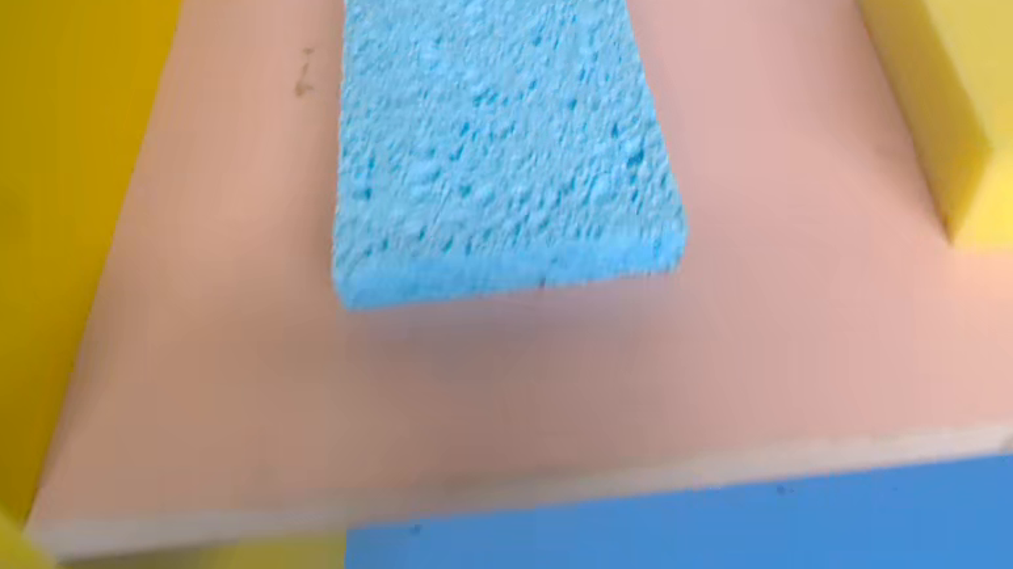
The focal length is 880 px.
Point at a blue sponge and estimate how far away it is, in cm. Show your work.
Pixel: (501, 139)
Edges: (341, 119), (645, 84)
Size in the image = √((645 - 341)² + (119 - 84)²) = 306 px
Actual size ≈ 7.2 cm
Distance from the camera = focal length × actual size / size in the image = 880 × 7.2 / 306 = 20.7 cm
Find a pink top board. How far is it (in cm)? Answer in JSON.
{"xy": [833, 341], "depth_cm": 18.8}
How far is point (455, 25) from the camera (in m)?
0.227
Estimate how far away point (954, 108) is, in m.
0.204
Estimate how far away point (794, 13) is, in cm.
25.9
